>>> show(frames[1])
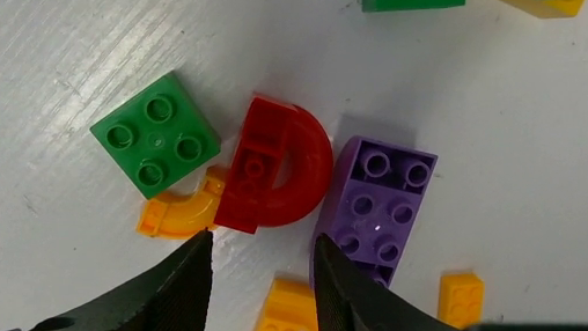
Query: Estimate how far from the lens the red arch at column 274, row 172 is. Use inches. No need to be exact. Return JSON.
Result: {"result_in": 6}
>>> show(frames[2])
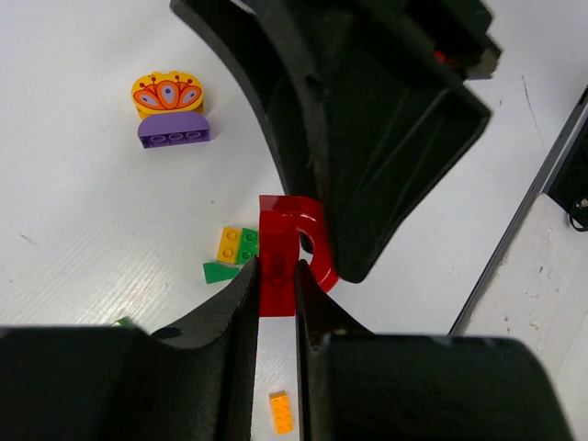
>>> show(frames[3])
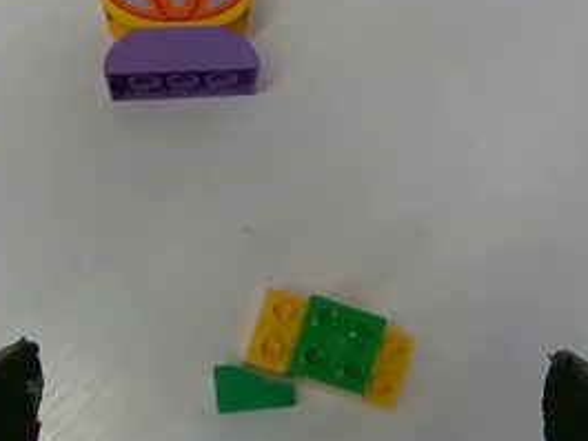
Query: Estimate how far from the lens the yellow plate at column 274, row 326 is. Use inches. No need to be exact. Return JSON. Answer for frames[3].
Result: {"result_in": 14}
